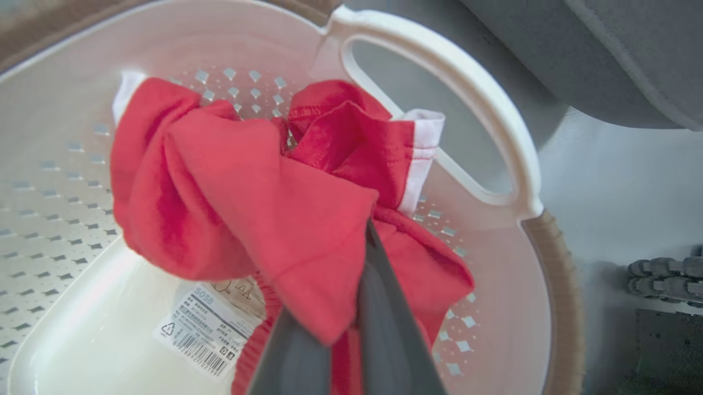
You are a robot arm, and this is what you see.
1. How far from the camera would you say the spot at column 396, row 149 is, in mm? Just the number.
103
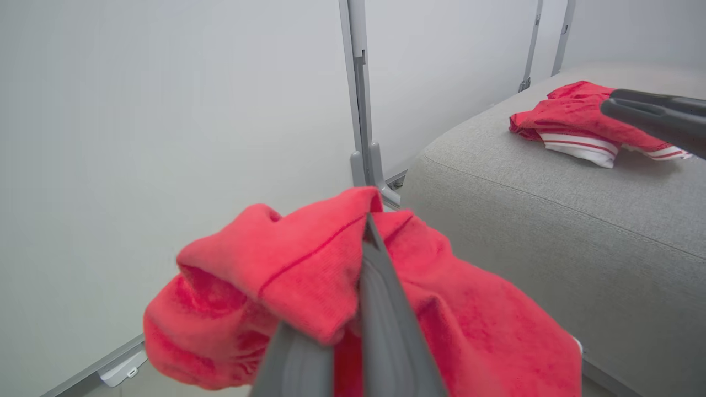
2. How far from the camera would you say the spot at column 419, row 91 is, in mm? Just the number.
872
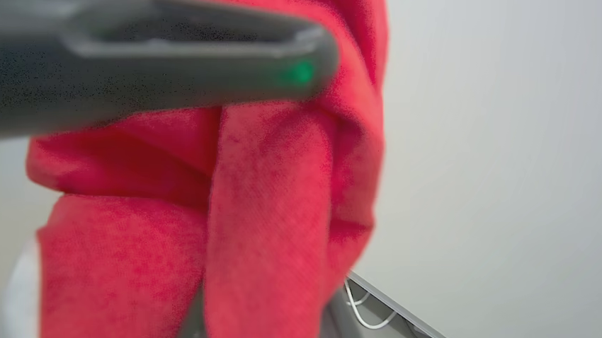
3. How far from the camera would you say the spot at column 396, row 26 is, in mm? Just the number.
559
